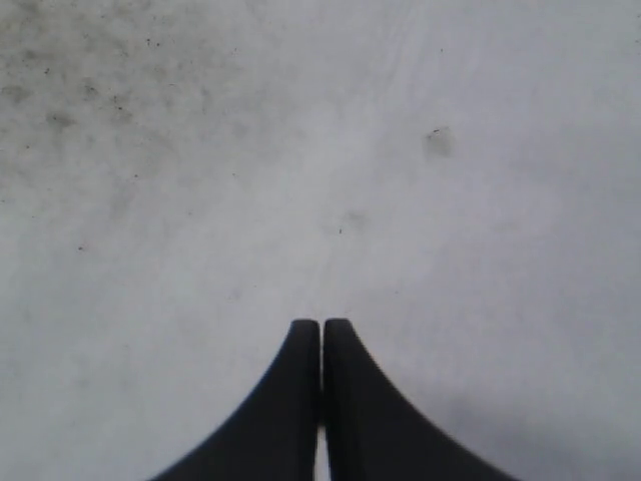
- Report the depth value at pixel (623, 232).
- About 24.2 cm from the camera.
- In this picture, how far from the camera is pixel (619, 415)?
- 21.2 cm.
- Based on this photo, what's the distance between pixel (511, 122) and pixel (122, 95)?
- Around 21.7 cm, point to point.
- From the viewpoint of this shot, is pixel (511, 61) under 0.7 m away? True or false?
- True
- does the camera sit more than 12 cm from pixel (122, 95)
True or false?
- True
